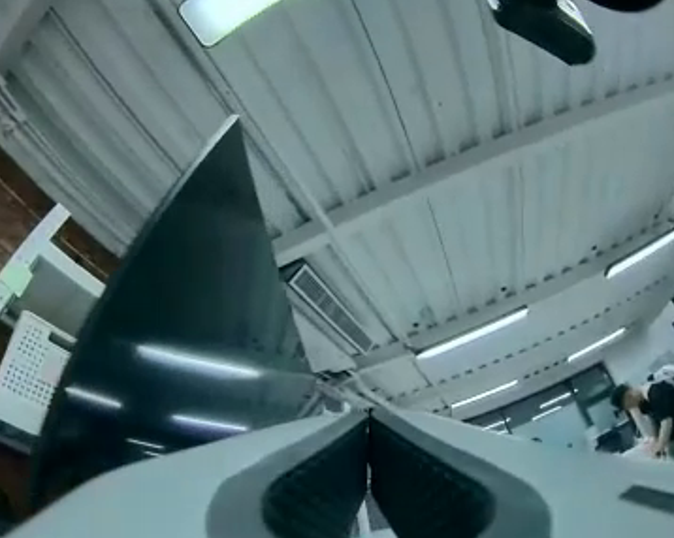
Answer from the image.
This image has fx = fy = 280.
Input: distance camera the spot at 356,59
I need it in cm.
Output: Maybe 124.5 cm.
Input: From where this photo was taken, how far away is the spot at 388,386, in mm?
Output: Maybe 4231 mm.
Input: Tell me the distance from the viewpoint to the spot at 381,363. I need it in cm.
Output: Approximately 311.6 cm.
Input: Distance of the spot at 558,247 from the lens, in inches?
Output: It's roughly 92.3 in from the lens.
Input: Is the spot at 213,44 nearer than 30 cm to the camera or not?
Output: no
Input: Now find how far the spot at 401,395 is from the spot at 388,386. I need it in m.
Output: Approximately 0.623 m.
